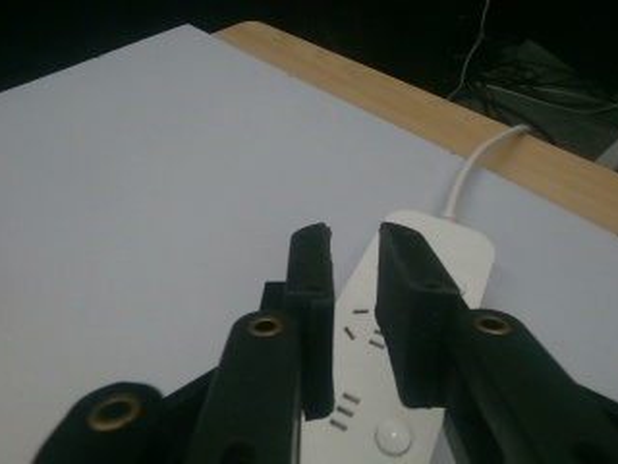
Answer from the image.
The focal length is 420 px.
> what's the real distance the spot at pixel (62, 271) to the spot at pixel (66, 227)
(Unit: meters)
The distance from the spot at pixel (62, 271) to the spot at pixel (66, 227) is 0.043 m.
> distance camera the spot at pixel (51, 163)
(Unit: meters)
Looking through the camera, the spot at pixel (51, 163) is about 0.353 m away.
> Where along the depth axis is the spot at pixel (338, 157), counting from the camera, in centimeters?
From the lens, the spot at pixel (338, 157) is about 34.9 cm away.
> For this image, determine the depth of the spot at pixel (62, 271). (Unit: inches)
Along the camera's viewing axis, the spot at pixel (62, 271) is 10.8 in out.
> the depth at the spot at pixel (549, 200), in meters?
The estimated depth of the spot at pixel (549, 200) from the camera is 0.336 m.
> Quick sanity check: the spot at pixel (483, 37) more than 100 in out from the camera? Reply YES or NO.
NO
